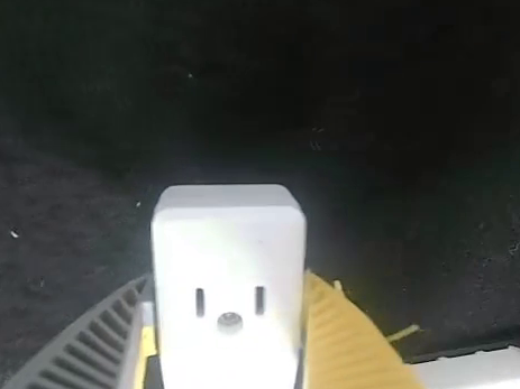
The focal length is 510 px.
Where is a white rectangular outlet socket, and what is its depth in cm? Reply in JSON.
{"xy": [229, 241], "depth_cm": 10.5}
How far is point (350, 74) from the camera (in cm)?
12.9
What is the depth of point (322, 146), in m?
0.139
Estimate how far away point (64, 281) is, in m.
0.152
